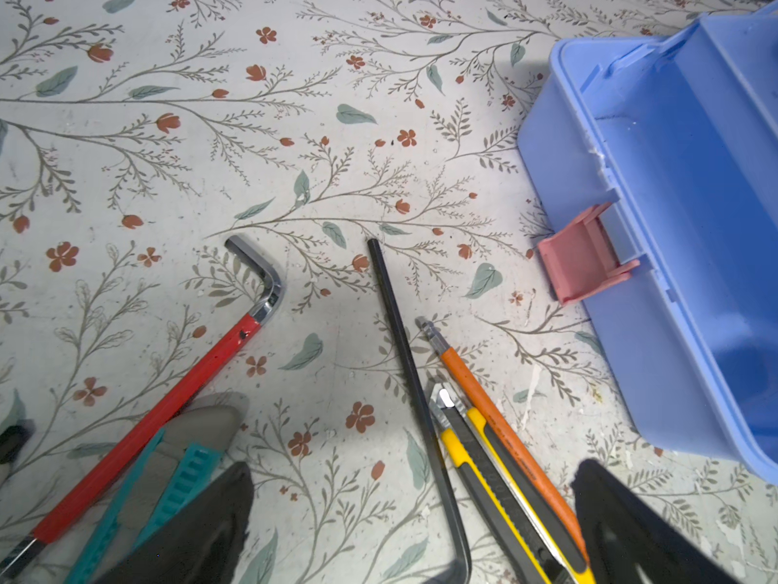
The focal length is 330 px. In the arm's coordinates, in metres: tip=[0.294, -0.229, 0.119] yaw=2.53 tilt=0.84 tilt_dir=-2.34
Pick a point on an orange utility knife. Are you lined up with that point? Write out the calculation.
Orange utility knife: pixel (497, 420)
Where the gripper would land, going straight down: (378, 453)
Offset right in the picture ≈ 0.071 m
Offset up in the picture ≈ 0.017 m
Picture right, in the arm's axes = (cos(yaw), sin(yaw)) = (cos(2.53), sin(2.53)) = (-0.819, 0.574)
Picture up, in the arm's axes = (-sin(yaw), cos(yaw)) = (-0.574, -0.819)
Move = offset right × picture right + offset up × picture up = 0.071 × (-0.819, 0.574) + 0.017 × (-0.574, -0.819) = (-0.068, 0.027) m
New position = tip + move = (0.294, -0.229) + (-0.068, 0.027) = (0.226, -0.202) m
Distance to move = √((-0.068)² + 0.027²) = 0.073 m
Lined up (within 0.02 m)? 0.073 ≥ 0.02, so no
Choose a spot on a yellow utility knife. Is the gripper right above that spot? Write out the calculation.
Yellow utility knife: pixel (497, 485)
Where the gripper would land, going straight down: (378, 453)
Offset right in the picture ≈ 0.069 m
Offset up in the picture ≈ -0.016 m
Picture right, in the arm's axes = (cos(yaw), sin(yaw)) = (cos(2.53), sin(2.53)) = (-0.819, 0.574)
Picture up, in the arm's axes = (-sin(yaw), cos(yaw)) = (-0.574, -0.819)
Move = offset right × picture right + offset up × picture up = 0.069 × (-0.819, 0.574) + (-0.016) × (-0.574, -0.819) = (-0.047, 0.053) m
New position = tip + move = (0.294, -0.229) + (-0.047, 0.053) = (0.247, -0.176) m
Distance to move = √((-0.047)² + 0.053²) = 0.071 m
Lined up (within 0.02 m)? 0.071 ≥ 0.02, so no
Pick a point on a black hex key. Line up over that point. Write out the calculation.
Black hex key: pixel (401, 343)
Where the gripper would land, going straight down: (378, 453)
Offset right in the picture ≈ 0.012 m
Offset up in the picture ≈ 0.060 m
Picture right, in the arm's axes = (cos(yaw), sin(yaw)) = (cos(2.53), sin(2.53)) = (-0.819, 0.574)
Picture up, in the arm's axes = (-sin(yaw), cos(yaw)) = (-0.574, -0.819)
Move = offset right × picture right + offset up × picture up = 0.012 × (-0.819, 0.574) + 0.060 × (-0.574, -0.819) = (-0.044, -0.042) m
New position = tip + move = (0.294, -0.229) + (-0.044, -0.042) = (0.250, -0.271) m
Distance to move = √((-0.044)² + (-0.042)²) = 0.061 m
Lined up before the move (within 0.02 m)? 0.061 ≥ 0.02, so no
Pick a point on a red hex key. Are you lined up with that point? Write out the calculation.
Red hex key: pixel (188, 385)
Where the gripper would land, going straight down: (378, 453)
Offset right in the picture ≈ -0.105 m
Offset up in the picture ≈ 0.034 m
Picture right, in the arm's axes = (cos(yaw), sin(yaw)) = (cos(2.53), sin(2.53)) = (-0.819, 0.574)
Picture up, in the arm's axes = (-sin(yaw), cos(yaw)) = (-0.574, -0.819)
Move = offset right × picture right + offset up × picture up = -0.105 × (-0.819, 0.574) + 0.034 × (-0.574, -0.819) = (0.066, -0.088) m
New position = tip + move = (0.294, -0.229) + (0.066, -0.088) = (0.360, -0.317) m
Distance to move = √(0.066² + (-0.088)²) = 0.110 m
Lined up (within 0.02 m)? 0.110 ≥ 0.02, so no
